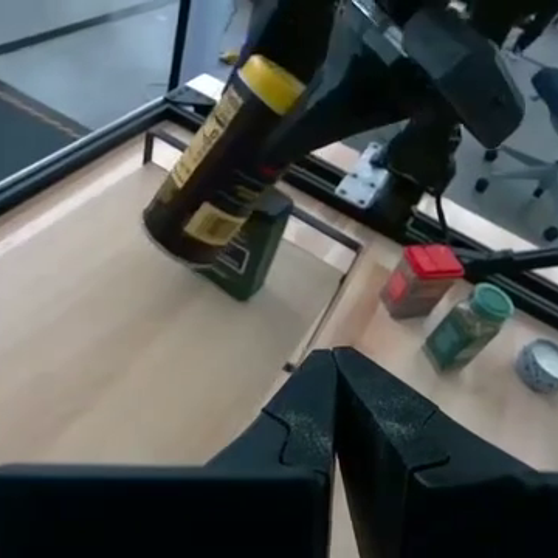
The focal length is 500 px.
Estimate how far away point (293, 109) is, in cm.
22.8
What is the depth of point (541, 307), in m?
0.680
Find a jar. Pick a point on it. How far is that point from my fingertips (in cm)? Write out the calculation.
Where the fingertips would meet: at (327, 370), depth ~ 11.0 cm
Jar: at (468, 327), depth ~ 52.1 cm
Forward = object depth - fingertip depth = 52.1 - 11.0 = 41.1 cm
Right of the fingertips ~ 18.5 cm
Down from the fingertips ~ 2.7 cm
Total distance = sqrt(forward**2 + right**2 + down**2) = sqrt(41.1**2 + 18.5**2 + 2.7**2) = 45.2 cm
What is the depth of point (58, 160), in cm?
60.6
